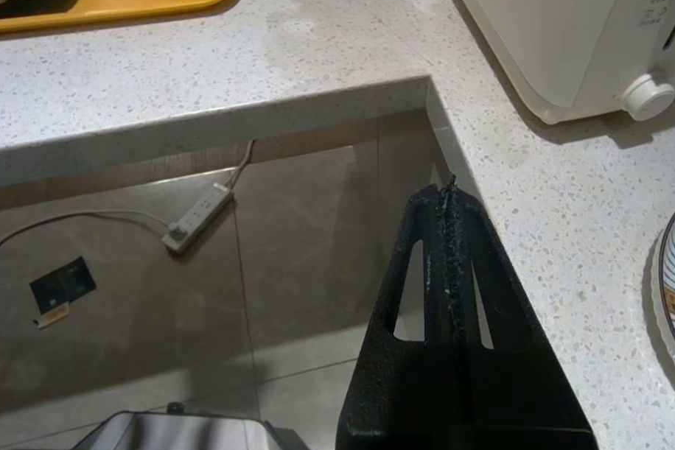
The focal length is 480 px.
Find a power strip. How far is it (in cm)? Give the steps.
Pixel: (189, 225)
Endpoints: (167, 249), (224, 185)
Size in the image = √((224 − 167)² + (249 − 185)²) = 86 px
Actual size ≈ 22.1 cm
Distance from the camera = focal length × actual size / size in the image = 480 × 22.1 / 86 = 123.3 cm
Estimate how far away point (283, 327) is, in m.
1.137
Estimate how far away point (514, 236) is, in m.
0.299
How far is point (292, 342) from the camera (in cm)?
112.2
